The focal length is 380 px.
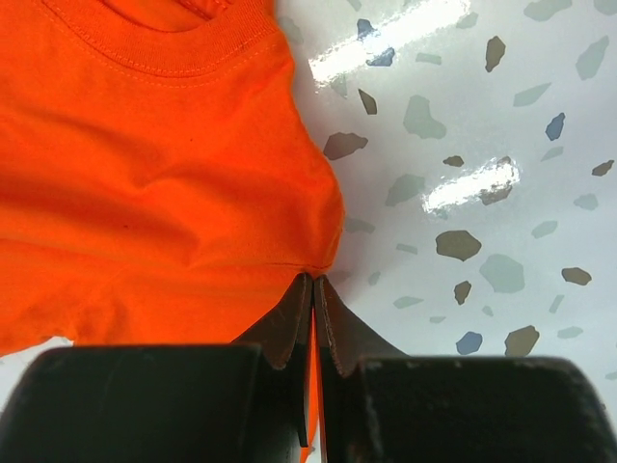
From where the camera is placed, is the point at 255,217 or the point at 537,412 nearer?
the point at 537,412

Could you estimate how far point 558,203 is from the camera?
0.558 ft

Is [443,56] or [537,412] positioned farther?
[443,56]

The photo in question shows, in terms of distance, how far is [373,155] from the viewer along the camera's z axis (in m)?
0.176

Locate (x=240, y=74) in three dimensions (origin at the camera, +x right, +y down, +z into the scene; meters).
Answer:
(-0.034, -0.072, 0.167)

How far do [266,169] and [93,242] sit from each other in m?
0.105

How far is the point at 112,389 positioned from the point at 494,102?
6.84 inches

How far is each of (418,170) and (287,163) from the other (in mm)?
61

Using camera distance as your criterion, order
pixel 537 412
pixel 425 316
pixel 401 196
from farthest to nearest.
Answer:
pixel 425 316 → pixel 401 196 → pixel 537 412

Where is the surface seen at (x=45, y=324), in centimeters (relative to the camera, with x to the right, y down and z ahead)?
(-16.7, 5.4, 23.1)

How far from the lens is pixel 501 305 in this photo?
0.629ft

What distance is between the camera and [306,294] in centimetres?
11.8

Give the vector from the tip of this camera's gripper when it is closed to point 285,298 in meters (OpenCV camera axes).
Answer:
(-0.008, 0.000, -0.036)

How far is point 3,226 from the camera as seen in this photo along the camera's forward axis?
0.206m

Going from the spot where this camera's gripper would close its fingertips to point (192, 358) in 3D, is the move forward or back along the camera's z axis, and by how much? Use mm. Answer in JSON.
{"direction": "back", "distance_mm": 116}

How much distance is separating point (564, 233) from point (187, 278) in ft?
0.613

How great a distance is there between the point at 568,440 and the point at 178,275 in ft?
0.642

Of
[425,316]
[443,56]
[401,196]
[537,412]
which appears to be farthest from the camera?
[425,316]

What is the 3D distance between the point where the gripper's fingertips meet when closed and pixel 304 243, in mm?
33

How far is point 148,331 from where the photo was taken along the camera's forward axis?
218 millimetres

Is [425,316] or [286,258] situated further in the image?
[425,316]

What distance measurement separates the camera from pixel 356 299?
205 mm

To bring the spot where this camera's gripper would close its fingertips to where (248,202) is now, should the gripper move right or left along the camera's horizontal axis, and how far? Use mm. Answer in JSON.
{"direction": "left", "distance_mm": 31}

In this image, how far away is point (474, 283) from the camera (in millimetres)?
190

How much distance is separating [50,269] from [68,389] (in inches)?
9.03

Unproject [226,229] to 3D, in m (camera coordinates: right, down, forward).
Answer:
(-0.043, -0.004, 0.182)

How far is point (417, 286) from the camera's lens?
7.71 inches
